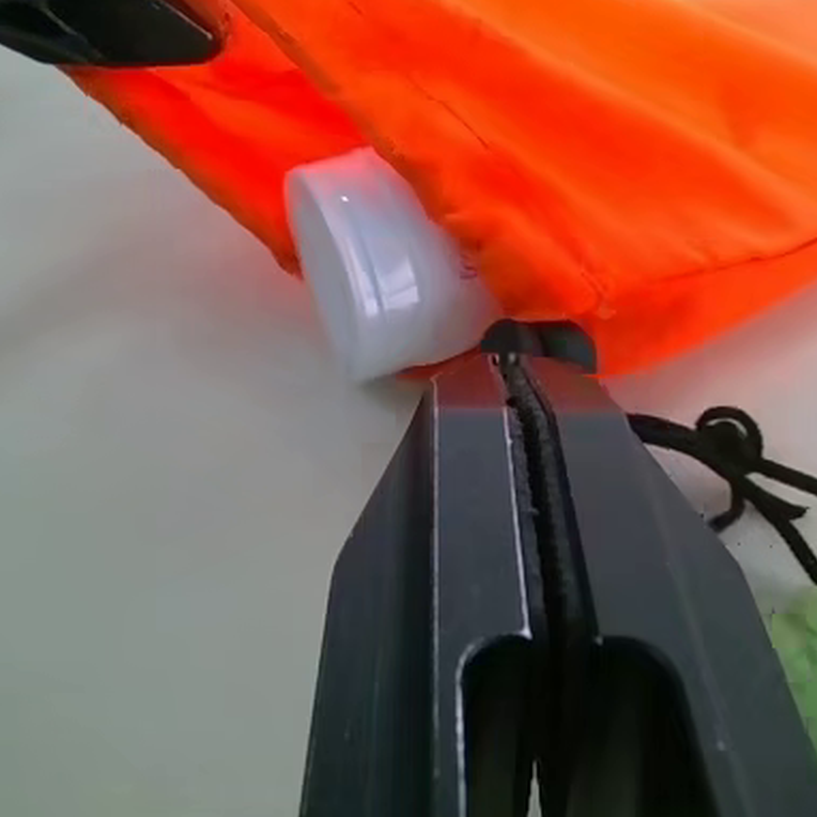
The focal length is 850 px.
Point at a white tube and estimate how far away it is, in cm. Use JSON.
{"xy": [368, 274], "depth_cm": 13.3}
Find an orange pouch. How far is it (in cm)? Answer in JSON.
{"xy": [599, 125], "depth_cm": 14.7}
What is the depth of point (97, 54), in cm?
14.2
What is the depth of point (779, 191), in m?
0.168
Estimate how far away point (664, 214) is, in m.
0.148
